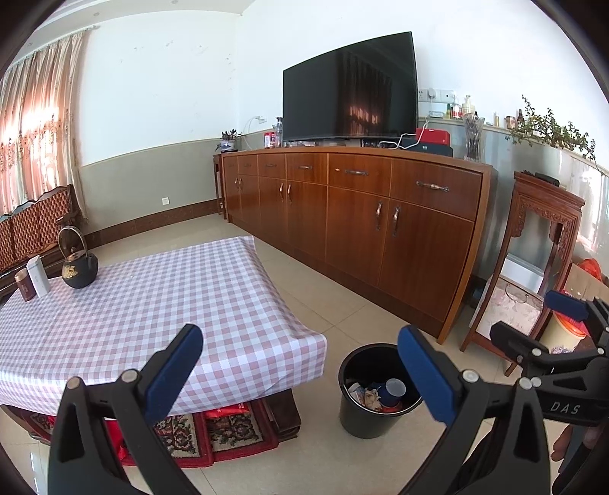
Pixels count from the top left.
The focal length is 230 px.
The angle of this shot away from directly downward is 67 deg.
